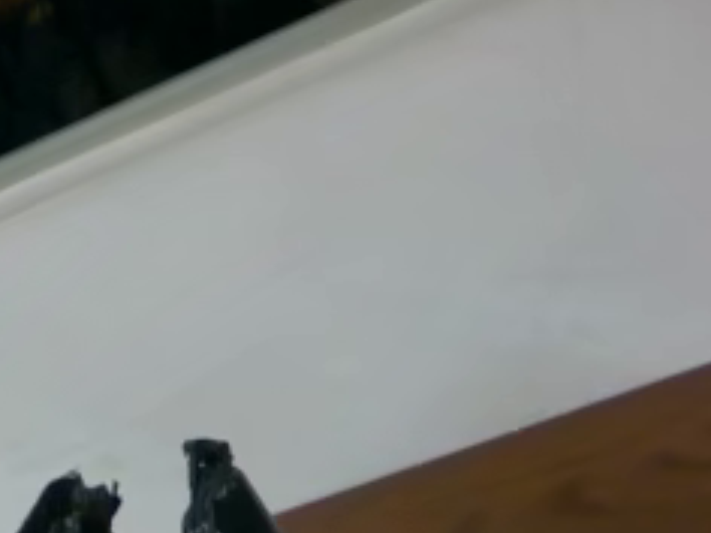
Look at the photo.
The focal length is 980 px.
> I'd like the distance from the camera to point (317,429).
Approximately 81.8 centimetres
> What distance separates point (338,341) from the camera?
Approximately 78.0 centimetres
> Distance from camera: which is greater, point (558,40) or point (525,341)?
Point (525,341)
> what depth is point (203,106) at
Approximately 66.8 centimetres
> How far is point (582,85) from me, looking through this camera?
Approximately 71.0 centimetres
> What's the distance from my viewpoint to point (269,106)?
Approximately 67.3 centimetres
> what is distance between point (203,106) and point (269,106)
Approximately 4.6 centimetres
